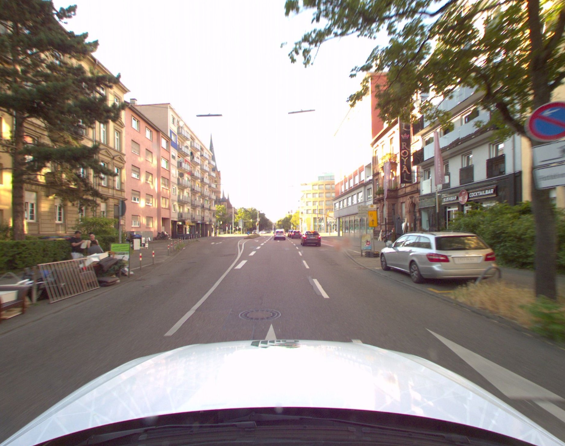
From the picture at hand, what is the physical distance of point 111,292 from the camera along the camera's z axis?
26.6ft

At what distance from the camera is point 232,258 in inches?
636

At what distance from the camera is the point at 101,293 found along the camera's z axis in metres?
8.07

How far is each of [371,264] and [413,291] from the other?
6057mm

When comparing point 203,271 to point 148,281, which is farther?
point 203,271

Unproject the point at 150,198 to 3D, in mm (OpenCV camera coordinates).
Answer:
(-17624, -3186, 38428)

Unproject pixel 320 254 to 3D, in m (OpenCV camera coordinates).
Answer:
(2.37, 1.99, 19.04)

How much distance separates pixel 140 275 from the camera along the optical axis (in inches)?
445

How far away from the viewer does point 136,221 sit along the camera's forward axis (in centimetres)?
3446

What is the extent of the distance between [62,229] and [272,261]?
18.6 m

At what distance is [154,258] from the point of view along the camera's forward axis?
1751 centimetres

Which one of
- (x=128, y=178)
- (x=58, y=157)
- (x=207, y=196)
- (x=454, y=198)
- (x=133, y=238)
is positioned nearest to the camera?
(x=58, y=157)

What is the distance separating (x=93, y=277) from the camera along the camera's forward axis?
860 centimetres

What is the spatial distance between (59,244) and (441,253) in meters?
14.2

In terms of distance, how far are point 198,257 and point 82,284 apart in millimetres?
10022

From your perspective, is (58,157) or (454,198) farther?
(454,198)

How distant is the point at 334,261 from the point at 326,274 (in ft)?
15.9

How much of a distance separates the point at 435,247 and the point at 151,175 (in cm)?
3842

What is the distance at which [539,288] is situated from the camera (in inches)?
211

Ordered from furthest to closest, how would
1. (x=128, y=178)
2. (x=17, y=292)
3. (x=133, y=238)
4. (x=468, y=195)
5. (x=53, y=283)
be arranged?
1. (x=128, y=178)
2. (x=133, y=238)
3. (x=468, y=195)
4. (x=53, y=283)
5. (x=17, y=292)

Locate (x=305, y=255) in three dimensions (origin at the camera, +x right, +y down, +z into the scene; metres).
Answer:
(1.31, 1.93, 17.43)

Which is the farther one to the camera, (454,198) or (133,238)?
(133,238)

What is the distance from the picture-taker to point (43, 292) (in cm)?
704
